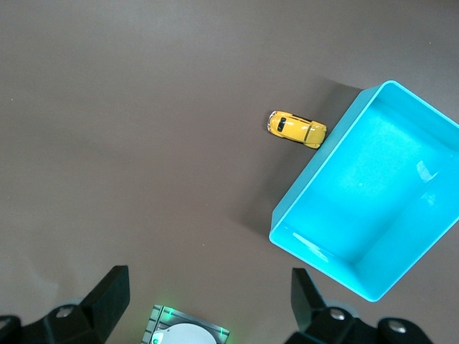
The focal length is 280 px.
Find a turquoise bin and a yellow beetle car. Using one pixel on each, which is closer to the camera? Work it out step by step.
Turquoise bin: at (371, 202), depth: about 56.1 cm
Yellow beetle car: at (284, 125), depth: about 50.6 cm
Compare the depths: 50.6 < 56.1
Closer to the camera: yellow beetle car
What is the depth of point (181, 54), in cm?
51.2
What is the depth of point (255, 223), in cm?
59.1
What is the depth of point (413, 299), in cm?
61.0
